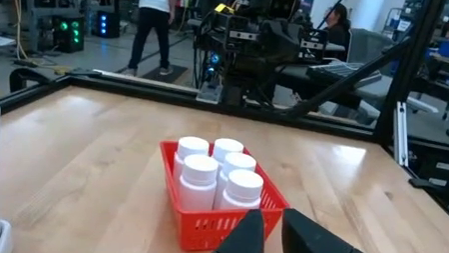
Do you know how wide the round cap at x=244, y=184 is in mm? Answer: 33
What's the straight distance from the pill bottle at x=196, y=190 over to the red basket at x=205, y=227 in mm? Answer: 41
what is distance of the red basket at x=205, y=227 to the camera
(in mm) Answer: 301
